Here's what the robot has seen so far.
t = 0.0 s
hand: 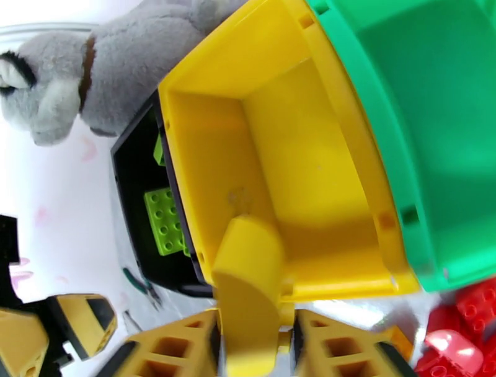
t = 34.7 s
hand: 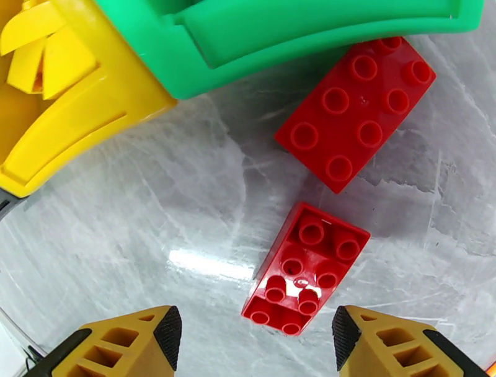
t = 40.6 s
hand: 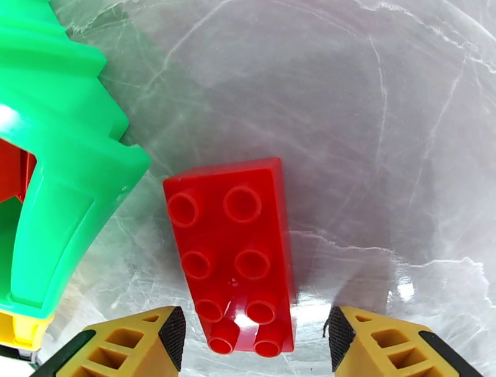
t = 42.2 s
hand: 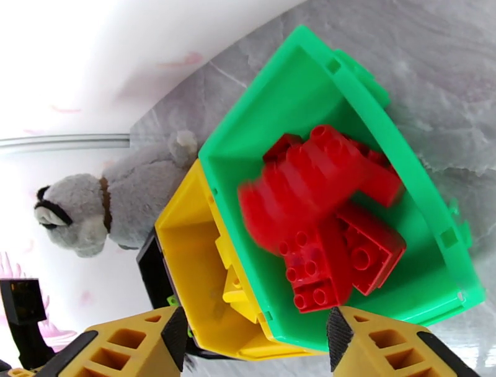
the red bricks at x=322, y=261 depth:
13.1 centimetres
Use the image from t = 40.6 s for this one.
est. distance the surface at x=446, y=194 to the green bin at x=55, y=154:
11.4 centimetres
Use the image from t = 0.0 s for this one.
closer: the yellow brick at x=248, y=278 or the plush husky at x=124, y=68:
the yellow brick
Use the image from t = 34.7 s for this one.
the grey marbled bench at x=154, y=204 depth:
12.7 centimetres
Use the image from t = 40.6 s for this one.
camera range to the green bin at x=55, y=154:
4.4 centimetres
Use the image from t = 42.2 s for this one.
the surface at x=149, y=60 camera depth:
28.6 centimetres
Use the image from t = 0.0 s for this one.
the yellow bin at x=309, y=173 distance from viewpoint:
18.8 centimetres
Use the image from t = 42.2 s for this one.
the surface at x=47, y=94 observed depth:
28.2 centimetres
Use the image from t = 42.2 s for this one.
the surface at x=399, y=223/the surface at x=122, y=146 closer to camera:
the surface at x=399, y=223
